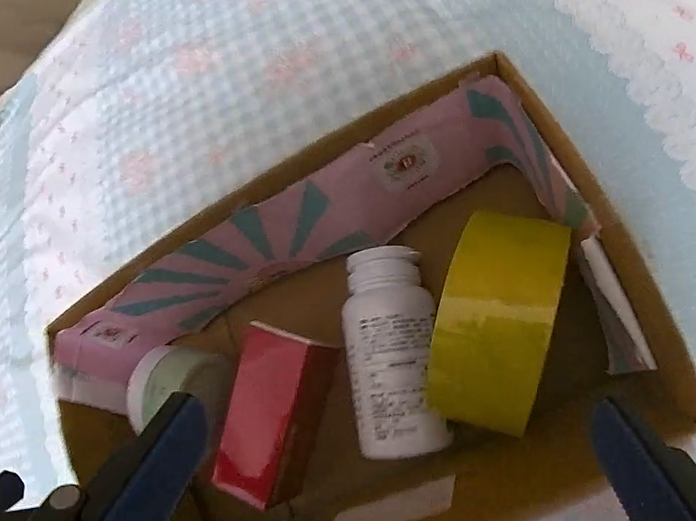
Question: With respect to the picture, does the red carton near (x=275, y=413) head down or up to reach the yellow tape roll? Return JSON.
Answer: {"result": "up"}

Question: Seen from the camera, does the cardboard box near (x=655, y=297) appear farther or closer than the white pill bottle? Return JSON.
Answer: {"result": "closer"}

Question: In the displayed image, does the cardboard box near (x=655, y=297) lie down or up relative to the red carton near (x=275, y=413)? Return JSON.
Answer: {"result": "up"}

